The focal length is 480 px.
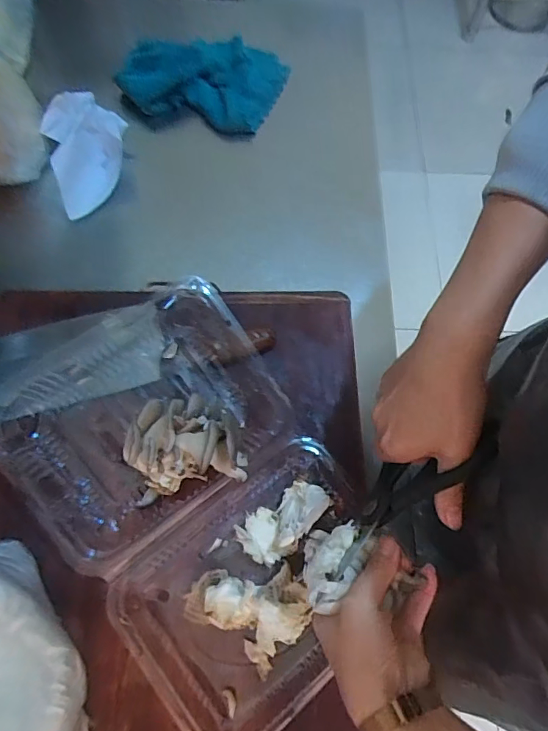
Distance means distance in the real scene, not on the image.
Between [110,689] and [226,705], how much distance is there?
98 mm

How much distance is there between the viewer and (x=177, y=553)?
42.6 centimetres

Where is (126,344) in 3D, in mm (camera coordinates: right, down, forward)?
(-139, -20, 454)

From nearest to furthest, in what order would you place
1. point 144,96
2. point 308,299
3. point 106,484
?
point 106,484, point 308,299, point 144,96

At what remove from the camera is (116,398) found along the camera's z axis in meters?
0.462

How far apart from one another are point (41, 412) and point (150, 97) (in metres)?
0.442

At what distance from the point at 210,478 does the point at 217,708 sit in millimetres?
186

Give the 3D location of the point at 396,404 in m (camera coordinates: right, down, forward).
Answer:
(0.088, 0.028, 0.348)

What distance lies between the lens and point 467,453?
31.9 centimetres

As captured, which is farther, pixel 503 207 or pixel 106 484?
pixel 106 484

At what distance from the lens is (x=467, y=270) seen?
12.99 inches

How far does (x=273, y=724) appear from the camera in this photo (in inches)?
15.02

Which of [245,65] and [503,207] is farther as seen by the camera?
[245,65]

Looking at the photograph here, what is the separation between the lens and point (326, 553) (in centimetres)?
35.3

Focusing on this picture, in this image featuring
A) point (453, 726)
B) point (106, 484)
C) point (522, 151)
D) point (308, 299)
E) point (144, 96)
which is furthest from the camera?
point (144, 96)

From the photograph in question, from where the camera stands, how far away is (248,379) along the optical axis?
488mm

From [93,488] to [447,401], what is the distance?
1.053 feet

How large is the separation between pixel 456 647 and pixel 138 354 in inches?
14.52

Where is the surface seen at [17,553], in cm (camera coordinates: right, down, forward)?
(-21.7, 15.9, 40.9)

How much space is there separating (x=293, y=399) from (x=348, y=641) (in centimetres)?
23.7

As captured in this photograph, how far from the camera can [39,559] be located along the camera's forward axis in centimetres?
42.3

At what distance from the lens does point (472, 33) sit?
180.6 centimetres

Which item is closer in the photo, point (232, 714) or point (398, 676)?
point (398, 676)
